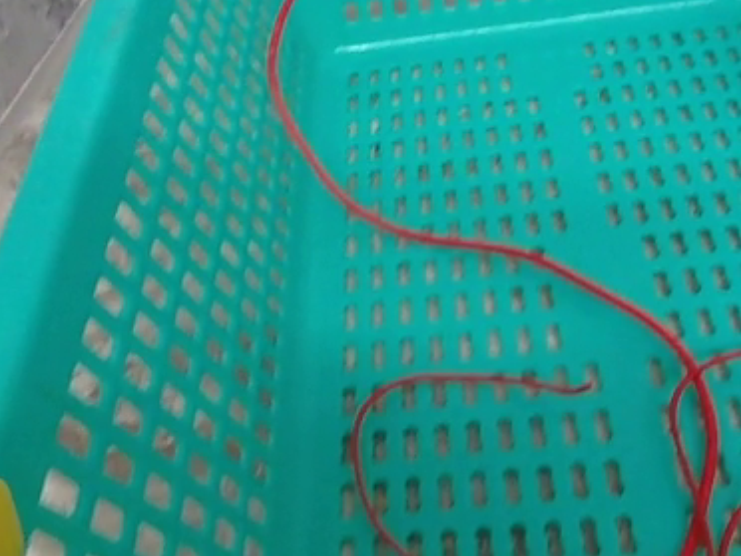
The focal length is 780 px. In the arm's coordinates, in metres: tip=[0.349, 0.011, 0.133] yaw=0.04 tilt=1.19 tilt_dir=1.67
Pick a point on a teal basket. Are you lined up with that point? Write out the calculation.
Teal basket: at (146, 349)
Spot straight below the gripper: below the picture
Gap right in the picture ≈ -0.063 m
Gap up in the picture ≈ 0.059 m
Picture right, in the arm's axes = (cos(yaw), sin(yaw)) = (cos(0.04), sin(0.04)) = (0.999, 0.040)
Picture up, in the arm's axes = (-sin(yaw), cos(yaw)) = (-0.040, 0.999)
Move = gap right · picture right + gap up · picture up = -0.063 · (0.999, 0.040) + 0.059 · (-0.040, 0.999) = (-0.065, 0.056) m
Target = tip + move = (0.349, 0.011) + (-0.065, 0.056) = (0.284, 0.067) m
Distance to move = √((-0.065)² + 0.056²) = 0.086 m
Lined up (within 0.02 m)? 0.086 ≥ 0.02, so no
